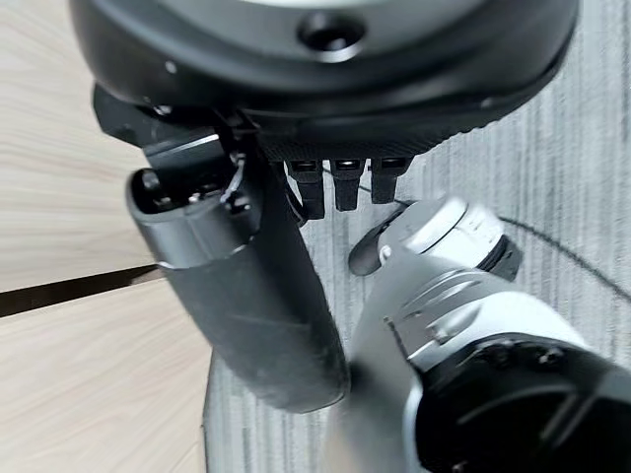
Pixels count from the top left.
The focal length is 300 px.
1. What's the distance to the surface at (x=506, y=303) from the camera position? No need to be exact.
13 cm.
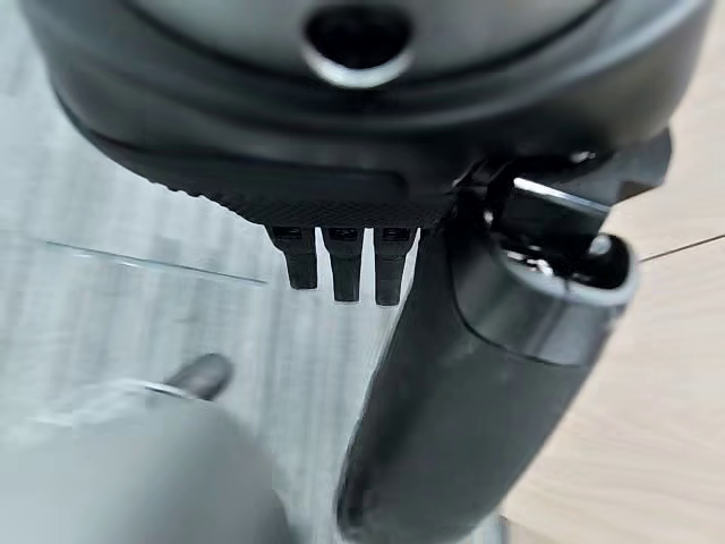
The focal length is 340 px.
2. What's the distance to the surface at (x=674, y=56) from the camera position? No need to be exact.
5 cm.
